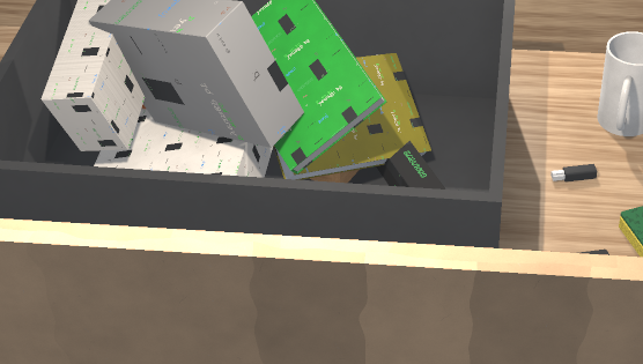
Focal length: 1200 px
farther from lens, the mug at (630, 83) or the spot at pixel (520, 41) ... the spot at pixel (520, 41)
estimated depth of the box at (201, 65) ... 1.30 m
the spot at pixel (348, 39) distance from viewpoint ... 1.59 m
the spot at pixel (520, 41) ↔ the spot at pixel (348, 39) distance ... 0.38 m
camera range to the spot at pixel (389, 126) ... 1.48 m
